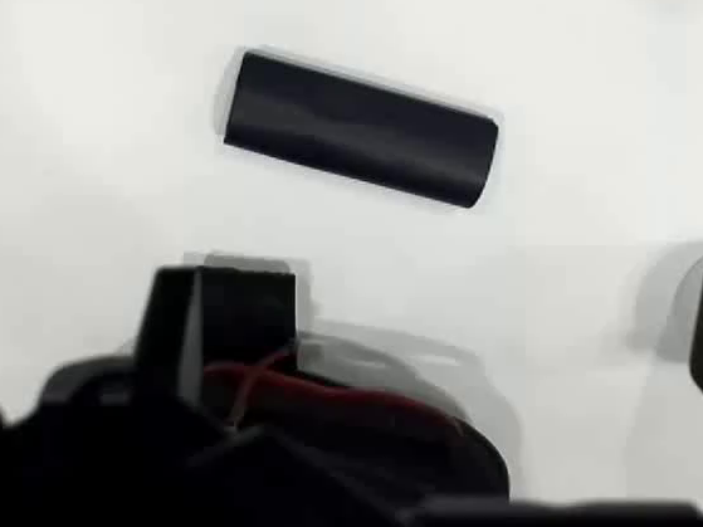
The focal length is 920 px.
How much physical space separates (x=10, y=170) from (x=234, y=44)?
171 millimetres

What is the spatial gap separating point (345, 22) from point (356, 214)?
0.131m

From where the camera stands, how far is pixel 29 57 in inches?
22.11

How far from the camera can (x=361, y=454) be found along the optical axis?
21.76 inches

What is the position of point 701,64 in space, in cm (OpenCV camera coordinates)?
(22.5, -13.0, 61.1)

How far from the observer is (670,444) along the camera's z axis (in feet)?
2.391

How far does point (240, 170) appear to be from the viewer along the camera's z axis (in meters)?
0.607

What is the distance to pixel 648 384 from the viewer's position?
27.86 inches

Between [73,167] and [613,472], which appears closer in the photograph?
[73,167]

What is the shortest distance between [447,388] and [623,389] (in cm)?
13.0

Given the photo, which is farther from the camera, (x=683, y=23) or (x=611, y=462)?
(x=611, y=462)

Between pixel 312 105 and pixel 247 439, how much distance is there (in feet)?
1.575

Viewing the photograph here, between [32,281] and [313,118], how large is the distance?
0.230m

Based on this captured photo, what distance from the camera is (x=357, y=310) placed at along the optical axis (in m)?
0.659

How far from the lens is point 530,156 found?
0.625 meters

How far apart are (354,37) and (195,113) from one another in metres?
0.113

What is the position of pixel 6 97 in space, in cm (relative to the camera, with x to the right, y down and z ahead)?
(-22.1, -10.7, 57.1)

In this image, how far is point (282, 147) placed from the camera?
22.69 inches

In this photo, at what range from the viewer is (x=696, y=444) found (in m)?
0.731

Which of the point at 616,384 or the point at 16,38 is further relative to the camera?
the point at 616,384

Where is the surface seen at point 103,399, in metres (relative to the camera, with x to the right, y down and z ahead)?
(-0.031, 0.017, 0.113)
